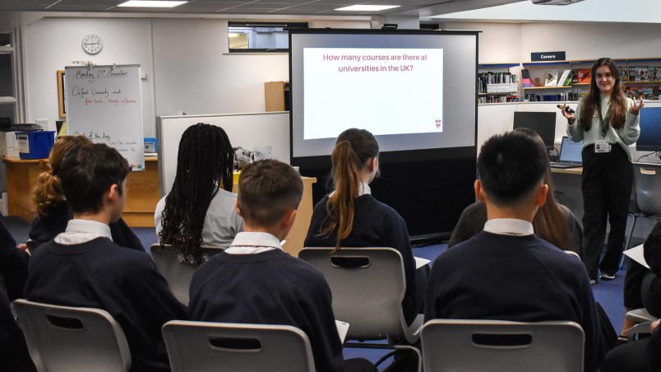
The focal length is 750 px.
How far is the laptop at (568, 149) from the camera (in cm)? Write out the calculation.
Edge pixels: (566, 136), (566, 167)
True span ≈ 27.8 cm
Span in the image = 167 − 136 = 31 px
Distance = focal length × true span / span in the image = 750 × 27.8 / 31 = 672.6 cm
